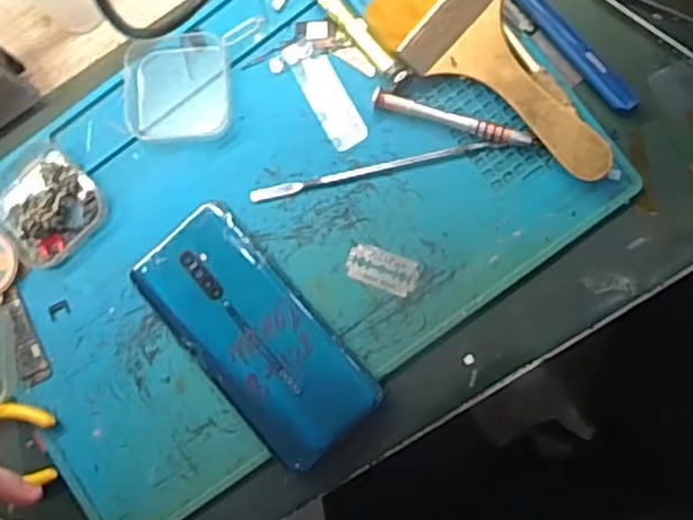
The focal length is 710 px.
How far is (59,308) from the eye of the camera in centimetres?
44.4

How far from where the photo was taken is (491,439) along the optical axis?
2.364 feet

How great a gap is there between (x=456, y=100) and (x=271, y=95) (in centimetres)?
11.1

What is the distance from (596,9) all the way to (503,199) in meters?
0.124

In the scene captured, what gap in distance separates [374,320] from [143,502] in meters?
0.175

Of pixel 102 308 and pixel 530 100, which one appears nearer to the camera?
pixel 530 100

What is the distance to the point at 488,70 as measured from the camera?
405mm

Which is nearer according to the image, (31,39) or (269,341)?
(269,341)

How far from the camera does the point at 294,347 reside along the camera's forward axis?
41.0 cm

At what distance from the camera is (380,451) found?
0.409 meters

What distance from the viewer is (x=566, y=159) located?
398mm

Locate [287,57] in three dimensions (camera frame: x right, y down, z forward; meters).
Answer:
(-0.035, -0.122, 0.434)

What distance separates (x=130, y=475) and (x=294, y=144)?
0.728ft

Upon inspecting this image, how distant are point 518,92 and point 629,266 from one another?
0.380 feet

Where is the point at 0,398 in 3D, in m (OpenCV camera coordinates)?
(-0.208, 0.083, 0.431)

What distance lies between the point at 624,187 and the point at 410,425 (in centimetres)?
18.2

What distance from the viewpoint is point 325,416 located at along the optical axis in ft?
1.338

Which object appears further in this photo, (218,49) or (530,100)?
(218,49)

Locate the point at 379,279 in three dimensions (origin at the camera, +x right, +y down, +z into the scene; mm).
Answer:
(19, 12, 418)

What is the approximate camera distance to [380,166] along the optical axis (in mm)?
426

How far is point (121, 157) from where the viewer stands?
446 mm
